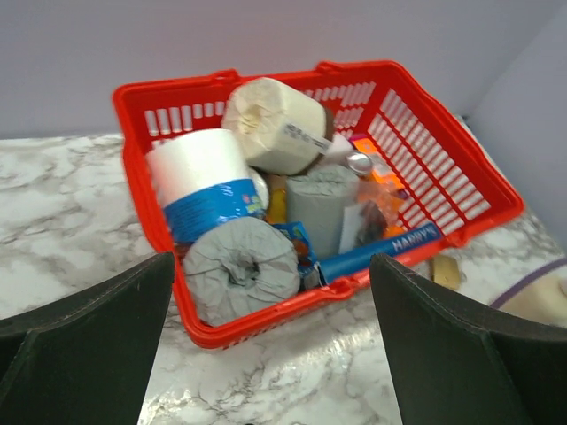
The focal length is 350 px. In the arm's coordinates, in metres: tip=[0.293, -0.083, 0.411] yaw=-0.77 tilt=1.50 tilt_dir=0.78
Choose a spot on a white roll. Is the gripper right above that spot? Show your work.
White roll: at (278, 124)
Where the gripper would land: (219, 399)
Offset right in the image ≈ 0.028 m
Offset up in the image ≈ 0.258 m
Image right, in the arm's axes = (cos(yaw), sin(yaw)) = (cos(-0.77), sin(-0.77)) = (0.718, -0.696)
Image up, in the arm's axes = (-sin(yaw), cos(yaw)) = (0.696, 0.718)
Move = offset right × image right + offset up × image up = 0.028 × (0.718, -0.696) + 0.258 × (0.696, 0.718) = (0.200, 0.166) m
Goal = tip + move = (0.293, -0.083) + (0.200, 0.166) = (0.493, 0.083) m
Length of the move = √(0.200² + 0.166²) = 0.260 m
Lined up (within 0.02 m)? 0.260 ≥ 0.02, so no
